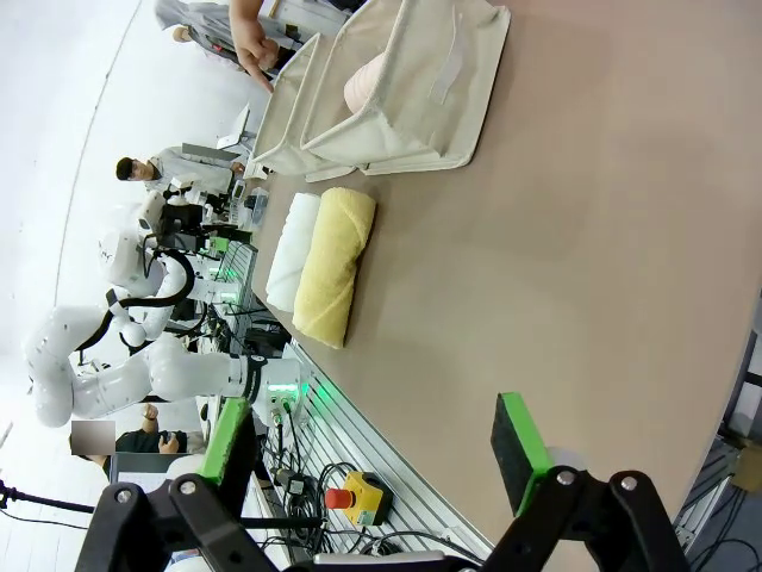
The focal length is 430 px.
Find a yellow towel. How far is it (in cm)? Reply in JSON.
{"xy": [345, 215], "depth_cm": 58.0}
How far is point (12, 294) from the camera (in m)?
3.443
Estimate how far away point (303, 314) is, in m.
0.599
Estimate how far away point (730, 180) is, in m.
0.206
